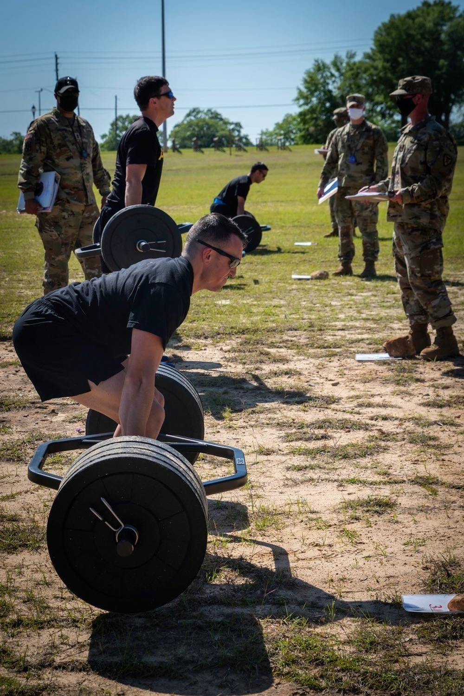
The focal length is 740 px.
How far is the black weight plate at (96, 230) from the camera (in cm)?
719.5
